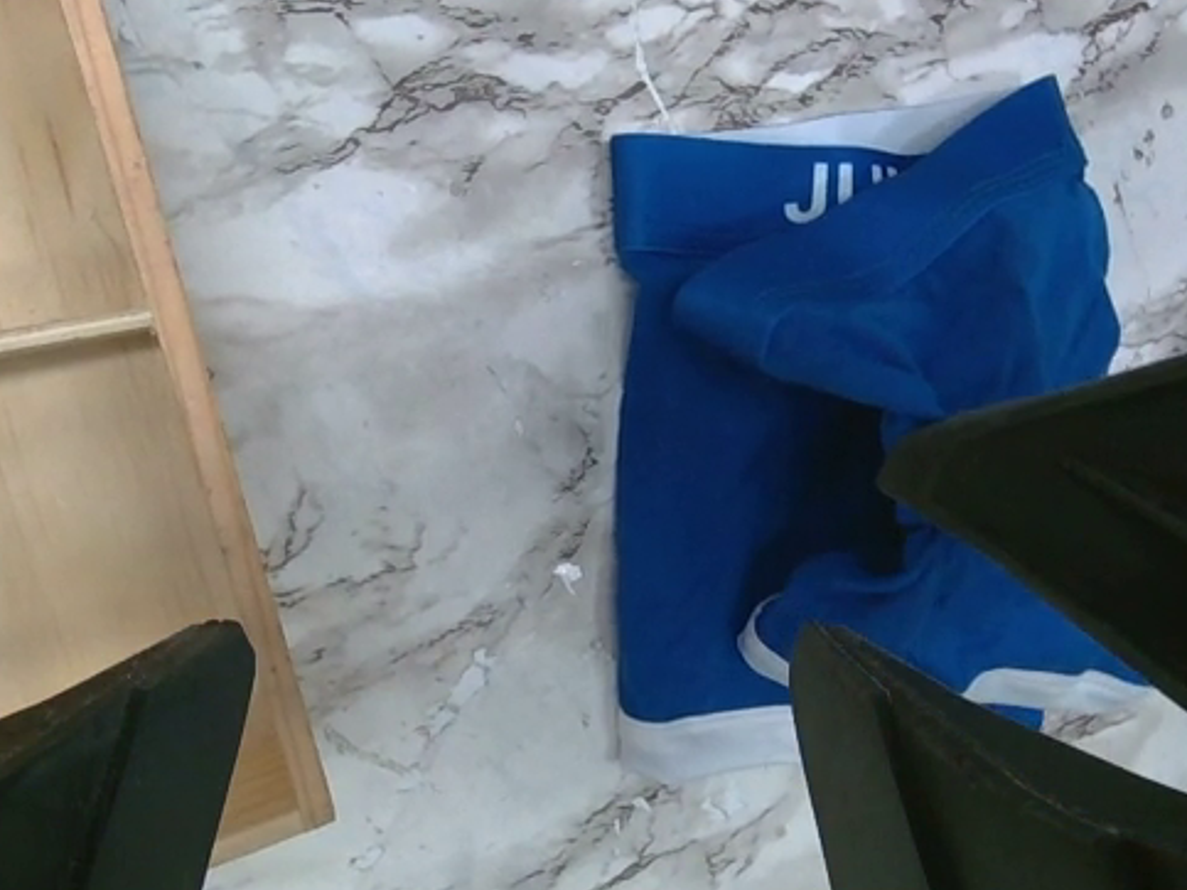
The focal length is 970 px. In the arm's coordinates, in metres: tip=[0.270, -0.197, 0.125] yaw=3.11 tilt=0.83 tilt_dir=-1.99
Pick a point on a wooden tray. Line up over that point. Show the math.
Wooden tray: at (190, 416)
Spot straight below the gripper: (372, 551)
Gap right in the picture ≈ -0.044 m
Gap up in the picture ≈ 0.036 m
Picture right, in the arm's axes = (cos(yaw), sin(yaw)) = (cos(3.11), sin(3.11)) = (-1.000, 0.032)
Picture up, in the arm's axes = (-sin(yaw), cos(yaw)) = (-0.032, -1.000)
Move = gap right × picture right + gap up × picture up = -0.044 × (-1.000, 0.032) + 0.036 × (-0.032, -1.000) = (0.043, -0.037) m
Target = tip + move = (0.270, -0.197) + (0.043, -0.037) = (0.313, -0.234) m
Length of the move = √(0.043² + (-0.037)²) = 0.057 m
Lined up before the move (within 0.02 m)? 0.057 ≥ 0.02, so no
